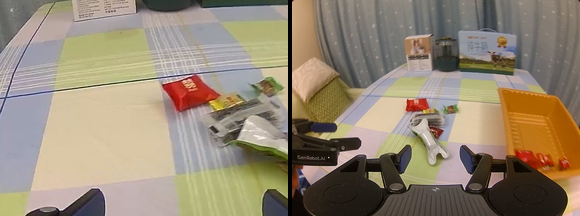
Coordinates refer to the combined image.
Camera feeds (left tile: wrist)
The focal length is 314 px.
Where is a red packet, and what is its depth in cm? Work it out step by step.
Pixel: (189, 92)
Endpoints: (186, 77), (195, 107)
Span in pixels = √((195 - 186)² + (107 - 77)²) = 31 px
Real span ≈ 3.8 cm
Distance = focal length × real span / span in pixels = 314 × 3.8 / 31 = 38.5 cm
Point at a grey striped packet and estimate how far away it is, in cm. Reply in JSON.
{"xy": [243, 116], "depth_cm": 33.2}
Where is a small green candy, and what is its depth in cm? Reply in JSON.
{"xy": [268, 87], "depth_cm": 39.5}
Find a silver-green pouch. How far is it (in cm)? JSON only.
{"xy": [284, 153], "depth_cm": 28.2}
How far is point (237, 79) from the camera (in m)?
0.428
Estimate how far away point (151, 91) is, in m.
0.408
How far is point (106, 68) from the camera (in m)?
0.453
